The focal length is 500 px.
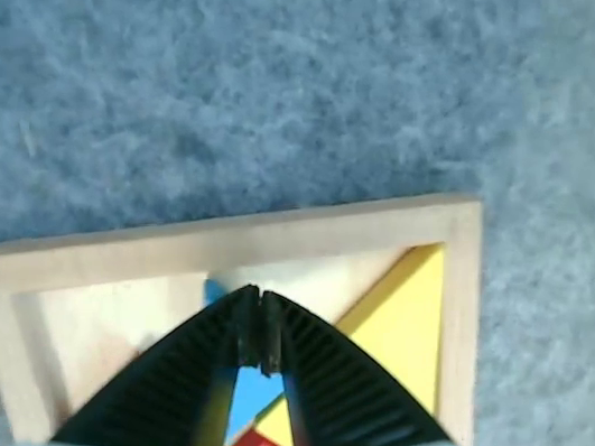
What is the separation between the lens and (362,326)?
0.129m

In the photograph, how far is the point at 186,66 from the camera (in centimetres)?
10.9

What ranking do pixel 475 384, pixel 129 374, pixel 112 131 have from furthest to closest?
pixel 475 384, pixel 112 131, pixel 129 374

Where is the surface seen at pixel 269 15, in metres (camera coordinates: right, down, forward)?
(-0.006, -0.045, 0.108)

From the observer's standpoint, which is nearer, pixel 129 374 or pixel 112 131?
pixel 129 374

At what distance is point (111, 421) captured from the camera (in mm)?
81

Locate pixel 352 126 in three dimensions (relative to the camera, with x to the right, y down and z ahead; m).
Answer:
(0.013, -0.023, 0.120)

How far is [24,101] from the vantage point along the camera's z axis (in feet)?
0.351

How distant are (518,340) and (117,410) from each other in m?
0.114

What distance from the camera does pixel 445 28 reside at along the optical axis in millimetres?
115

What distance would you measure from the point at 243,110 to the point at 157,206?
31 millimetres

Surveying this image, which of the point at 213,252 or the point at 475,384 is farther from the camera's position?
the point at 475,384

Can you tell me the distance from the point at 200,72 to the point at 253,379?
0.248 ft

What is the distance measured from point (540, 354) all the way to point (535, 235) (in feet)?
0.128

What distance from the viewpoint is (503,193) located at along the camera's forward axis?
0.433 ft

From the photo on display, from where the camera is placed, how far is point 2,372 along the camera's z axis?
11.9cm

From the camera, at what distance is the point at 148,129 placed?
11.3 cm

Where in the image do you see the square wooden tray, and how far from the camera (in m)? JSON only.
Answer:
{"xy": [228, 242], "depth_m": 0.117}
